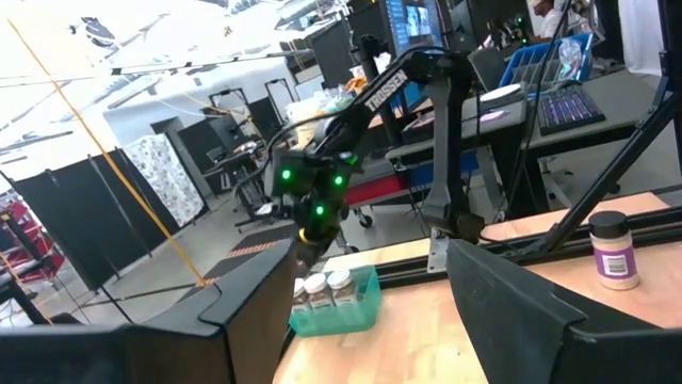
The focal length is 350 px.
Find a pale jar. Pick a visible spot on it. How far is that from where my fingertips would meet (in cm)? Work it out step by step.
Where the fingertips would meet: pixel (375, 255), depth ≈ 11.0 cm
Pale jar: pixel (611, 248), depth ≈ 48.7 cm
Forward = object depth - fingertip depth = 48.7 - 11.0 = 37.7 cm
Right of the fingertips ≈ 37.1 cm
Down from the fingertips ≈ 5.6 cm
Straight-line distance = sqrt(forward^2 + right^2 + down^2) = sqrt(37.7^2 + 37.1^2 + 5.6^2) = 53.2 cm
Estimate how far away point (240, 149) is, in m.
4.278
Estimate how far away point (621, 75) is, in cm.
124.8
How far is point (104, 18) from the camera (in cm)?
432.6
